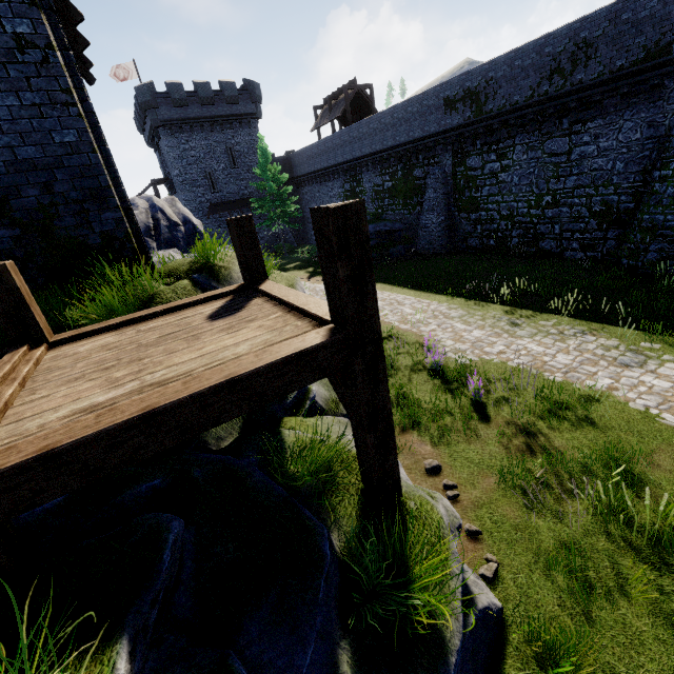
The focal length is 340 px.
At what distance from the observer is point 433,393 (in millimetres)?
8633

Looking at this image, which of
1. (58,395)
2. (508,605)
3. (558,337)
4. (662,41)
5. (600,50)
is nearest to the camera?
(58,395)

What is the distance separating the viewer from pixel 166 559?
2150 mm

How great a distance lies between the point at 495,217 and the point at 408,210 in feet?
26.5

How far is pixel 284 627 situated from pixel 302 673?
29 cm

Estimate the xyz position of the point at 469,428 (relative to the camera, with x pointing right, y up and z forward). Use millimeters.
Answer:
(2853, -1966, 7273)

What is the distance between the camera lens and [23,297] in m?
4.06

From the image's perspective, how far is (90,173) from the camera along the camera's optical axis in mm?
6082

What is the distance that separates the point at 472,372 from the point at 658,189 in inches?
493

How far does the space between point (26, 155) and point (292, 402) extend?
6063 mm

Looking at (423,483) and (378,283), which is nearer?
(423,483)

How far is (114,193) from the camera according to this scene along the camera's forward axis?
6.38m

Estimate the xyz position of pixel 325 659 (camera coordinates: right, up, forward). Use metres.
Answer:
(-0.08, -2.43, 2.54)

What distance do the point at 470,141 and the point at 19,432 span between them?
24.7 meters

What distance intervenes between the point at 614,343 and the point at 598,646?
324 inches

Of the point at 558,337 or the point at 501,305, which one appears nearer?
the point at 558,337

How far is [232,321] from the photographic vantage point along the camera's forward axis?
13.2 feet

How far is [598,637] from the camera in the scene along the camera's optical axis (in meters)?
3.85

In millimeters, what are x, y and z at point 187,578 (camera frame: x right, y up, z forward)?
(-1105, -1793, 2500)

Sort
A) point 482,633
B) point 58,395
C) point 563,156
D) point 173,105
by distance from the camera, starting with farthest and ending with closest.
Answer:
point 173,105, point 563,156, point 482,633, point 58,395

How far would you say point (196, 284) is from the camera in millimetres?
6242

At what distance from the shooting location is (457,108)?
20.4m
